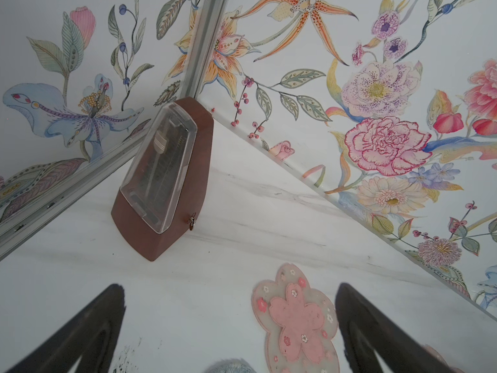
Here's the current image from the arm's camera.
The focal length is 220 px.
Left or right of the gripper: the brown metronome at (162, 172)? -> Left
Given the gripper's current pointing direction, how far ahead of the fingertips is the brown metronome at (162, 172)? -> 14.4 centimeters
